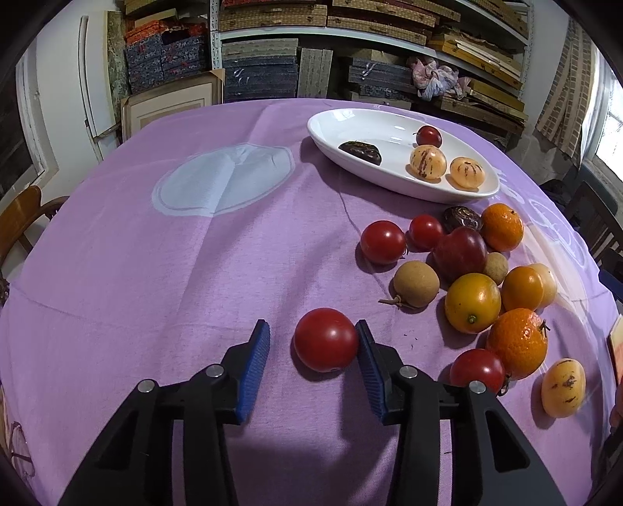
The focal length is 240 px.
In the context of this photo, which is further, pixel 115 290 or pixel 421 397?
pixel 115 290

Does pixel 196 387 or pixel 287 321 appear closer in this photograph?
pixel 196 387

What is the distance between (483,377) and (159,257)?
0.223 meters

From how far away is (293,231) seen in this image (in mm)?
179

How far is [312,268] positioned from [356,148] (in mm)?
140

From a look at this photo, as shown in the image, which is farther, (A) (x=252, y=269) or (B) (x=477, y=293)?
(A) (x=252, y=269)

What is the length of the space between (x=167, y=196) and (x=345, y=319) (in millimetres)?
219

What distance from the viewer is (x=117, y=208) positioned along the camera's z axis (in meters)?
0.201

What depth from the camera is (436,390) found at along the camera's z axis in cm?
6.4

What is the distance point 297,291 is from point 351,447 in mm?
94

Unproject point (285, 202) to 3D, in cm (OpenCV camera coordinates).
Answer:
(-2.3, -5.4, 20.1)

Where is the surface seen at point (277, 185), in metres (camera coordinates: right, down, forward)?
(-0.034, -0.077, 0.219)

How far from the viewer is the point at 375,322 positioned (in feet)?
0.438

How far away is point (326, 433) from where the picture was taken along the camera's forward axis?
0.307 feet

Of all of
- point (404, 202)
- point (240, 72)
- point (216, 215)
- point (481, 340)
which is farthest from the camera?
point (240, 72)

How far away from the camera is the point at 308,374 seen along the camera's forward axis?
0.371 feet

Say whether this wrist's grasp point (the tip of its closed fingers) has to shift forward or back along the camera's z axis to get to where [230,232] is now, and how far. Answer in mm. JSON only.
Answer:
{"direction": "forward", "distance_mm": 46}

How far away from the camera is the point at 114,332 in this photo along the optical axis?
0.115 metres

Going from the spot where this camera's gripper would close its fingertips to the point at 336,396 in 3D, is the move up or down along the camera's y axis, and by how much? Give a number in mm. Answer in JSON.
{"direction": "down", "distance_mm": 30}

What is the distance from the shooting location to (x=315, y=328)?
0.102 metres

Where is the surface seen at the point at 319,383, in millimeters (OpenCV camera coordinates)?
(3, 59, 110)

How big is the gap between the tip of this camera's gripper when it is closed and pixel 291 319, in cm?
1.3

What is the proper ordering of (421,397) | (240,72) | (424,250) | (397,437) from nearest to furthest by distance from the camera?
(421,397), (397,437), (424,250), (240,72)

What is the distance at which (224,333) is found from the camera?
12.5 cm

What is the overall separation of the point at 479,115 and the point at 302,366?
61.64 inches

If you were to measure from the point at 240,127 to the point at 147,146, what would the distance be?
0.596 ft

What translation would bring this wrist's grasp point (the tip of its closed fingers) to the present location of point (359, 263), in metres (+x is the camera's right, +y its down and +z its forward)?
(0.032, -0.036, 0.030)
